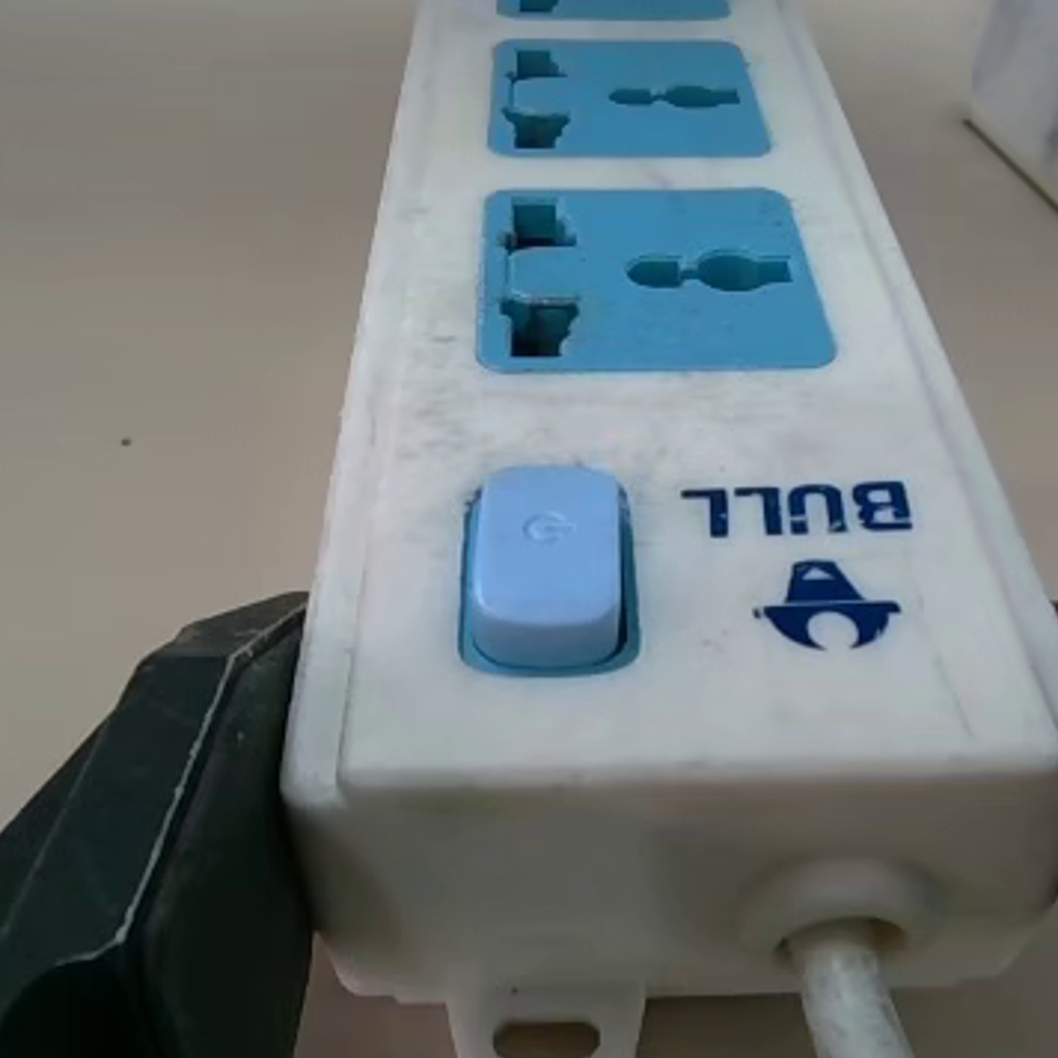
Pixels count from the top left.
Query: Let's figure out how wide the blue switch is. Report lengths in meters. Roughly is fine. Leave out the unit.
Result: 0.01
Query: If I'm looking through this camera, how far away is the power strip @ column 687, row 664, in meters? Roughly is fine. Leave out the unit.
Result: 0.08
